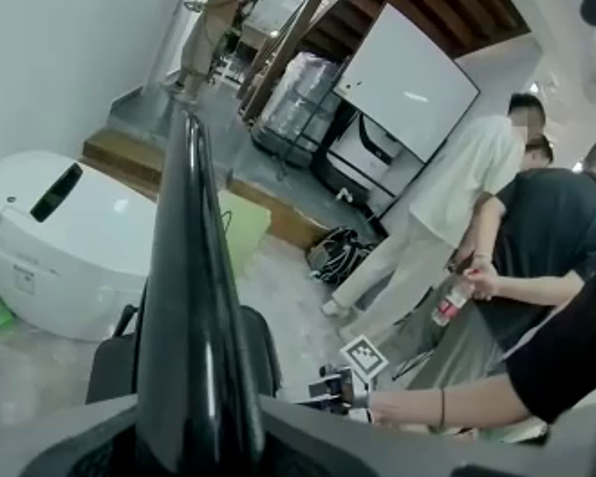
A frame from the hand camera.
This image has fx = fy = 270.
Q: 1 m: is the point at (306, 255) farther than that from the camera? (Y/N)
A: Y
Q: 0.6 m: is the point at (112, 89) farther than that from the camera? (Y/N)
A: Y
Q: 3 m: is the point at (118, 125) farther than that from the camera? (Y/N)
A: N
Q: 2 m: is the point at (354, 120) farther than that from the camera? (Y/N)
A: Y
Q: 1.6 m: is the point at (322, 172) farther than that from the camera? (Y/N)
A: Y
